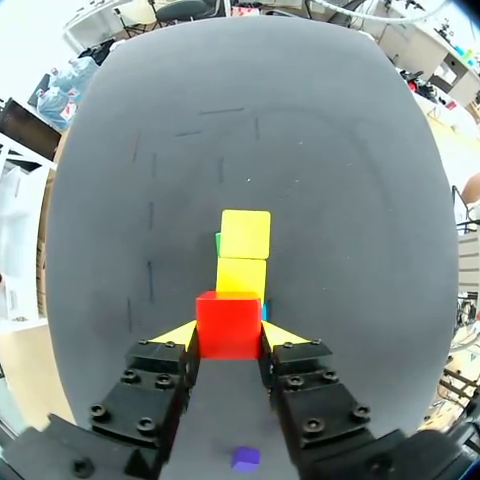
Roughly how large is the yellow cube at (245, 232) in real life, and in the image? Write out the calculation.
Actual size ≈ 3.1 cm
Edges: (244, 258), (246, 210)
Apparent size = √((246 − 244)² + (258 − 210)²) = 48 px
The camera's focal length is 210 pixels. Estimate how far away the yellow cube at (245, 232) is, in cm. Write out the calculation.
Depth = focal length × actual size ÷ apparent size = 210 × 3.1 ÷ 48 = 13.6 cm
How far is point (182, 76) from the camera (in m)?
0.259
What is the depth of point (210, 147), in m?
0.236
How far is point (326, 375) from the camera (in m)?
0.060
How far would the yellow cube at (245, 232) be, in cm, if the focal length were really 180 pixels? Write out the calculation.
Depth = focal length × actual size ÷ apparent size = 180 × 3.1 ÷ 48 = 11.6 cm
